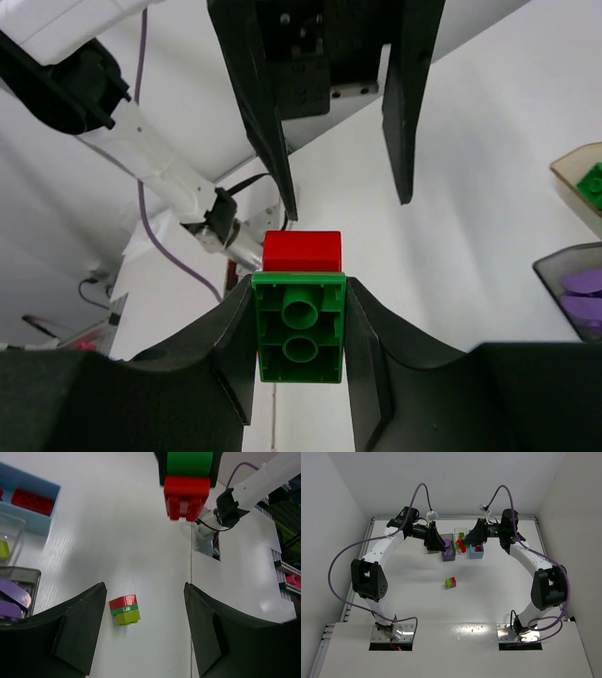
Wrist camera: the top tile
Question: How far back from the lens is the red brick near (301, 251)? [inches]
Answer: 5.8

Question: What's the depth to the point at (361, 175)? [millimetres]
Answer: 634

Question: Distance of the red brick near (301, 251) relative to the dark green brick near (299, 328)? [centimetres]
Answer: 3.1

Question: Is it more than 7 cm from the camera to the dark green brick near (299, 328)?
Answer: yes

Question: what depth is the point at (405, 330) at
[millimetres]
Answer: 89

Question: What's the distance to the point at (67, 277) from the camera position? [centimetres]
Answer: 144.8

